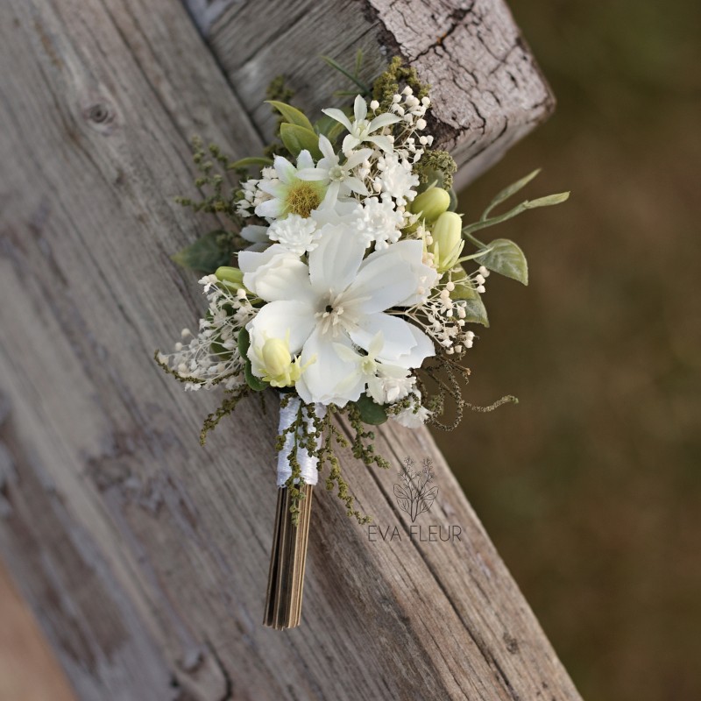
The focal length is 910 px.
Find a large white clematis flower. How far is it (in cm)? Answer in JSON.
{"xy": [340, 308], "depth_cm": 22.2}
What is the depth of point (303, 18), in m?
0.263
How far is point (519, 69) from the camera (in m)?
0.265
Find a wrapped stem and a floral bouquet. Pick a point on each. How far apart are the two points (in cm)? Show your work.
Wrapped stem: at (291, 523), depth ≈ 24.0 cm
Floral bouquet: at (340, 292), depth ≈ 22.3 cm
Gap in the image plane ≈ 6.2 cm
Depth gap = 24.0 - 22.3 = 1.7 cm
Straight-line distance = √(gap in the image plane² + depth gap²) = √(6.2² + 1.7²) = 6.4 cm
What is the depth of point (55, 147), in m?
0.286
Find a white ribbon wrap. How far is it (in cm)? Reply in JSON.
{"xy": [290, 444], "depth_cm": 23.9}
